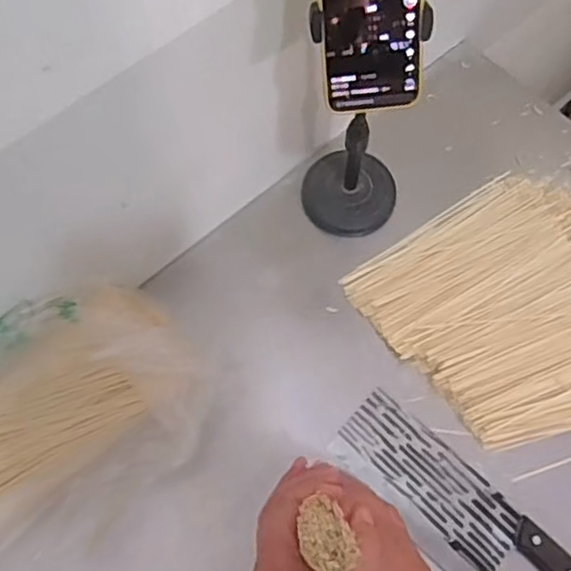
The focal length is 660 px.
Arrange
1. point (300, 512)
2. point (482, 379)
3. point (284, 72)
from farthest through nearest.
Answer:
1. point (482, 379)
2. point (284, 72)
3. point (300, 512)

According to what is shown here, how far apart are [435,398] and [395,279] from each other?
0.14 meters

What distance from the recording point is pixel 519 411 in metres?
0.70

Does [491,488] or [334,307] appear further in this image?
[334,307]

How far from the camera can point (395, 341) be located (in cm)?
72.6

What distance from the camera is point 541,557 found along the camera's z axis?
2.104 feet

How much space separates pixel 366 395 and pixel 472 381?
0.368 ft

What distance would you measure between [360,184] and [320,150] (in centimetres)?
8.4

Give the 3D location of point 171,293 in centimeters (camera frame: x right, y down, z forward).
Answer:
(-12.6, 0.8, 73.2)

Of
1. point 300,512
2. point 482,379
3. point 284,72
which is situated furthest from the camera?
point 482,379

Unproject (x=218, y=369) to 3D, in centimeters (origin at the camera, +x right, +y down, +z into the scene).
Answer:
(-7.1, 8.8, 70.3)

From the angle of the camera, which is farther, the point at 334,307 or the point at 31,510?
the point at 334,307

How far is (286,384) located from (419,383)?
14.1cm

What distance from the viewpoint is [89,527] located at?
0.61 m

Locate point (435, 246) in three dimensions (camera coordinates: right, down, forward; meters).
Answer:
(0.173, -0.046, 0.769)

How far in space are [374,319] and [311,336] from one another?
72 mm

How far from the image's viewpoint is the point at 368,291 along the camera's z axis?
74.6 cm

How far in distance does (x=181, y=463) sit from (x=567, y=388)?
0.40 meters

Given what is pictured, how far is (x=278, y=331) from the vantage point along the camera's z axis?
0.74 metres

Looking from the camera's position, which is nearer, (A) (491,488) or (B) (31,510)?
(B) (31,510)

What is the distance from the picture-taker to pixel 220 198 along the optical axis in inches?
29.20

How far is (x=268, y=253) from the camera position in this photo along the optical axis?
0.78m

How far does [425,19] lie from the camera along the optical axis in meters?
0.48
